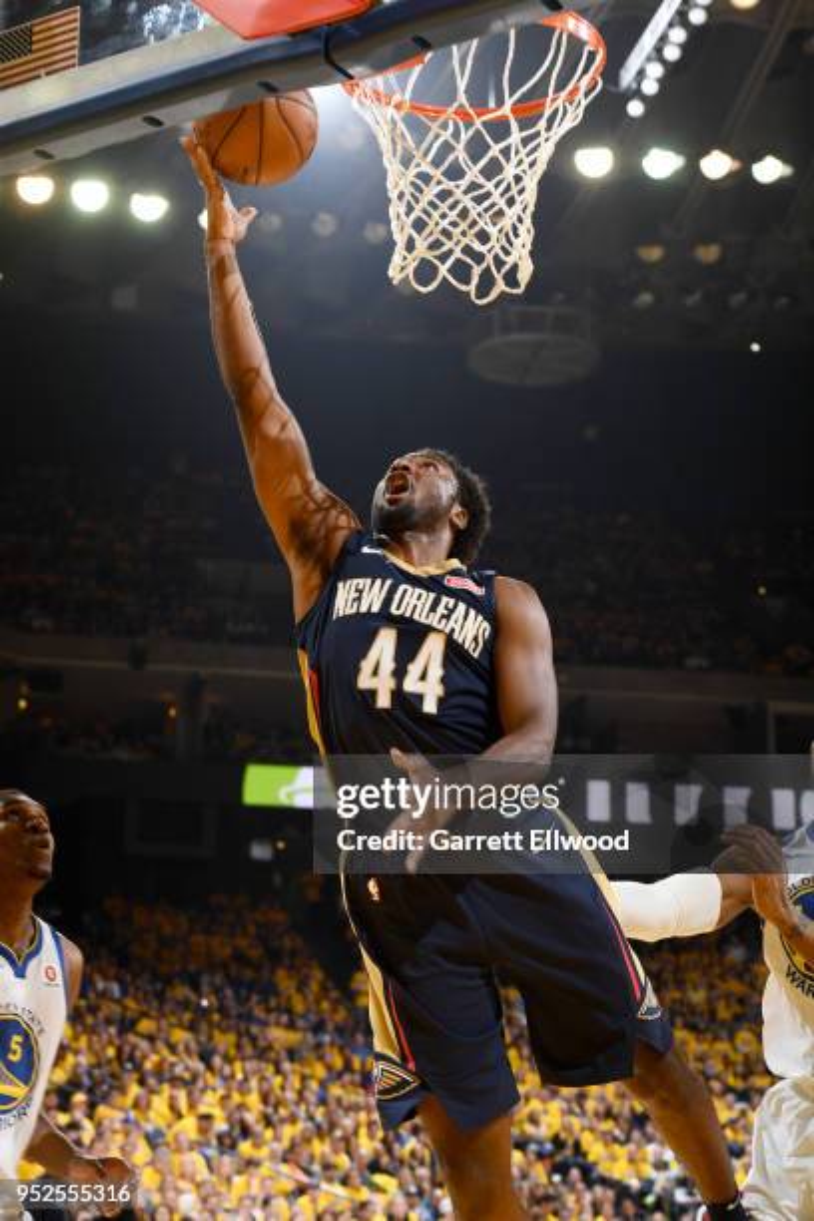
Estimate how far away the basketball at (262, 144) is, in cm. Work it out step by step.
Edge pixels: (197, 143), (316, 105)
True span ≈ 32.1 cm
Apparent span = sqrt((316 - 197)^2 + (143 - 105)^2) = 125 px
Focal length ≈ 1500 px
Distance from the camera = focal length * true span / apparent span = 1500 * 32.1 / 125 = 385.2 cm
